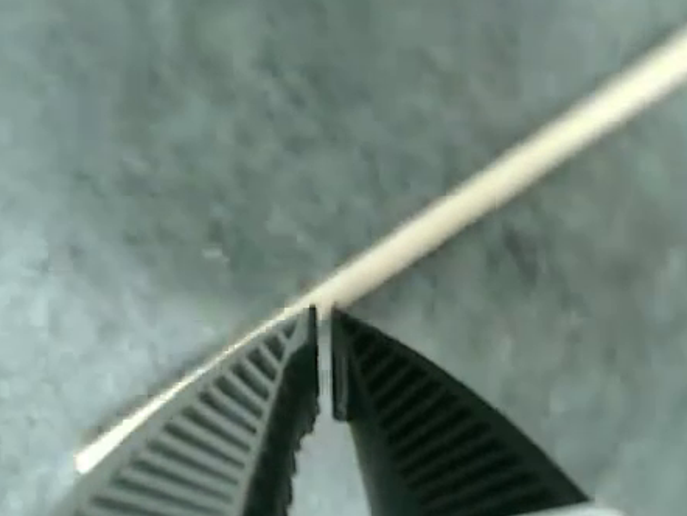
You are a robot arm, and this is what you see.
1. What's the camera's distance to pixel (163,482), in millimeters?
around 89 millimeters
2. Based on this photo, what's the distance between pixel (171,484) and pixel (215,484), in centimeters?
around 0.5 centimeters
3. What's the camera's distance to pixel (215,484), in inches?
around 3.5 inches
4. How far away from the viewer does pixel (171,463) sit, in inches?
around 3.6 inches
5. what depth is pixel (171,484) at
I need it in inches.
around 3.5 inches
